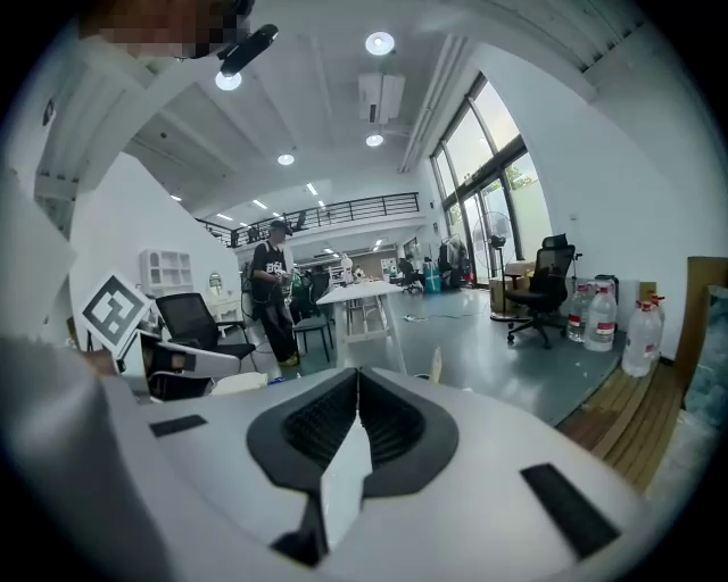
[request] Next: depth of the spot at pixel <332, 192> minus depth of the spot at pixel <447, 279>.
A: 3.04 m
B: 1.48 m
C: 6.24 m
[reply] B
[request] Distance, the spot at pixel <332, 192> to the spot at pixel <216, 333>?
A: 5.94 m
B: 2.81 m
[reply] A
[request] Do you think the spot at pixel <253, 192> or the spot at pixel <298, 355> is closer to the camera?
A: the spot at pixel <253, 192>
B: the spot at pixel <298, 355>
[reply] B
